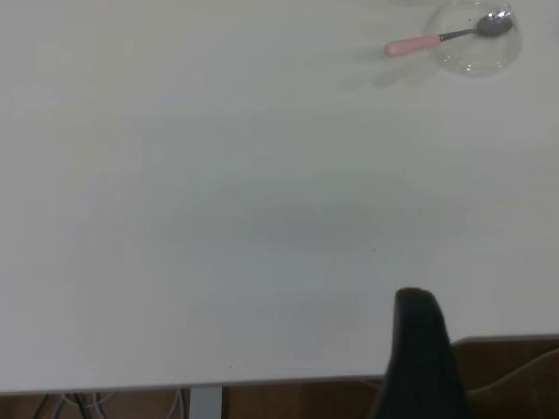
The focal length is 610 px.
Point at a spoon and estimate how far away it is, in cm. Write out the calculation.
Pixel: (496, 23)
Edges: (386, 55), (512, 19)
Apparent span = sqrt((512 - 386)**2 + (55 - 19)**2) = 131 px
Physical span ~ 12.7 cm
Depth = focal length * physical span / apparent span = 610 * 12.7 / 131 = 59.1 cm
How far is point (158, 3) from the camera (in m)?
0.601
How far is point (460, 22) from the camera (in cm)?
58.8
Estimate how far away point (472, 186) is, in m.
0.517
